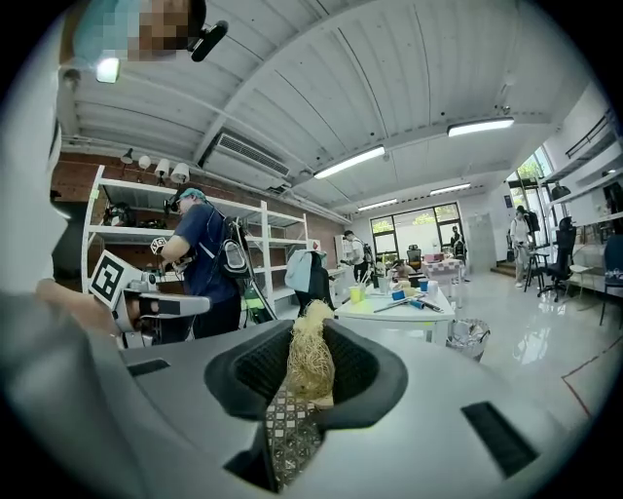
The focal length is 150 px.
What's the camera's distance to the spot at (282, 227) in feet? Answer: 10.4ft
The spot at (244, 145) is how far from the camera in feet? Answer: 5.5ft
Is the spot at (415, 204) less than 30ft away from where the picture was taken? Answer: Yes
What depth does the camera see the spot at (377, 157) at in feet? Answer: 8.1ft
